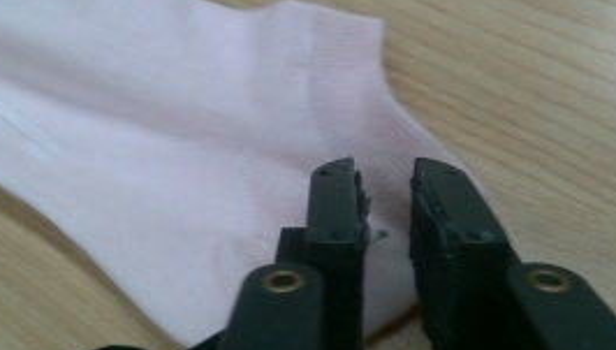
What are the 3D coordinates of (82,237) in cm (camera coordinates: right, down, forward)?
(-4.5, 1.3, 10.5)

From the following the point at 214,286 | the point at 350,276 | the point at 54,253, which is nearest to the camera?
the point at 350,276

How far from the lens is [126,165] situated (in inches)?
4.29

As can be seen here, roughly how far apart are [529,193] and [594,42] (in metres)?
0.053

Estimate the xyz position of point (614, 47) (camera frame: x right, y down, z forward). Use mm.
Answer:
(84, -35, 132)

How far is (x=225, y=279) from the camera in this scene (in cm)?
9.3

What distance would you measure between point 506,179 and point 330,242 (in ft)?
0.209

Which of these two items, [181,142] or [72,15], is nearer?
[181,142]

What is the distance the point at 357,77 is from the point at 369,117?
0.037 ft

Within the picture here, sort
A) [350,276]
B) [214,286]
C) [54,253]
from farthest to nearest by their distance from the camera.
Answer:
[54,253] > [214,286] > [350,276]

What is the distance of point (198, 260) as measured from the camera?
0.314 feet

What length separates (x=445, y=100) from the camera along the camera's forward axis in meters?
0.130

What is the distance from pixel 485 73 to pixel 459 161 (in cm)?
3.0

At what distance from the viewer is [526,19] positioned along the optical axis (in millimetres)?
140

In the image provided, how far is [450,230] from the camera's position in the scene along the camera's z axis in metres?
0.072

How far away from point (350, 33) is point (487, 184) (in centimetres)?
4.8

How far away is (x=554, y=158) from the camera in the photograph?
0.117 meters

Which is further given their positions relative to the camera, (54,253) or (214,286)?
(54,253)

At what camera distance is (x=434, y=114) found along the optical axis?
0.128m

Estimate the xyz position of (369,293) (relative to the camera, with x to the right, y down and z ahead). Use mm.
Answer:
(11, 21, 89)

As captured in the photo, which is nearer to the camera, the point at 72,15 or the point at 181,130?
the point at 181,130

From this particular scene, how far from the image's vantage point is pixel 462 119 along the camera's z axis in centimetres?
12.6
